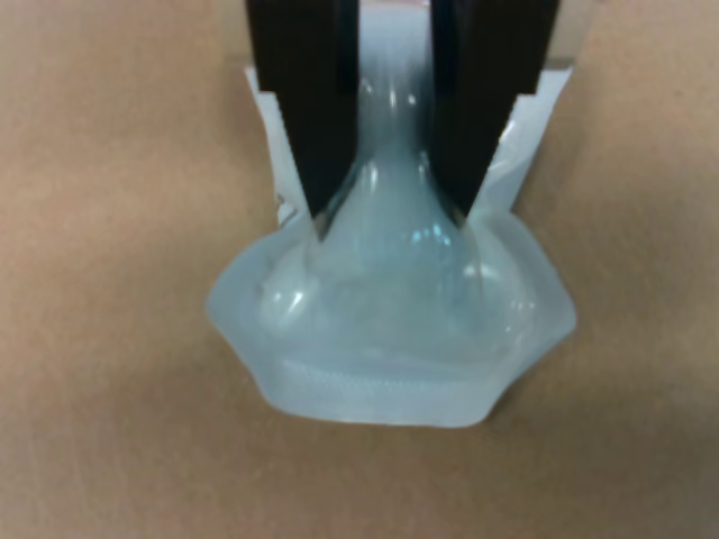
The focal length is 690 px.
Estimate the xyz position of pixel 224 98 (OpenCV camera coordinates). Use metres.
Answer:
(-0.029, -0.035, 0.144)

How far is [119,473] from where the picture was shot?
0.112m

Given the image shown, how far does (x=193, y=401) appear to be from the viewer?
117 millimetres

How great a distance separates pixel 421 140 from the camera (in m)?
0.116

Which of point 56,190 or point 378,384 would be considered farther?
point 56,190

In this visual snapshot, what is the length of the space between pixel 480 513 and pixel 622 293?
0.047m

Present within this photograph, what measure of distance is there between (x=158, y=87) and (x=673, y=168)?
0.345 ft

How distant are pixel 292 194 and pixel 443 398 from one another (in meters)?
0.048

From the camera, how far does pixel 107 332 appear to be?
0.122m

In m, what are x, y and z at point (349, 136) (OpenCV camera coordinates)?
(-0.002, -0.019, 0.101)

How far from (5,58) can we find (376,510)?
120 millimetres

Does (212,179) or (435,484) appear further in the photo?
(212,179)

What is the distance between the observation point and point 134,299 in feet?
0.409

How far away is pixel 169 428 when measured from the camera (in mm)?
115

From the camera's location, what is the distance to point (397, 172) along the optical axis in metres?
0.114

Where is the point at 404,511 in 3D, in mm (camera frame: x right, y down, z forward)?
(7, 38, 109)

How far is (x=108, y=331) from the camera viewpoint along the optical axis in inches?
4.81

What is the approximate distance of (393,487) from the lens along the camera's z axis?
0.364 feet

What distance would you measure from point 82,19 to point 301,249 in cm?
8.0

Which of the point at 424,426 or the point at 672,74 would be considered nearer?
the point at 424,426

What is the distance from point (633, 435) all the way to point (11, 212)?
11.8cm
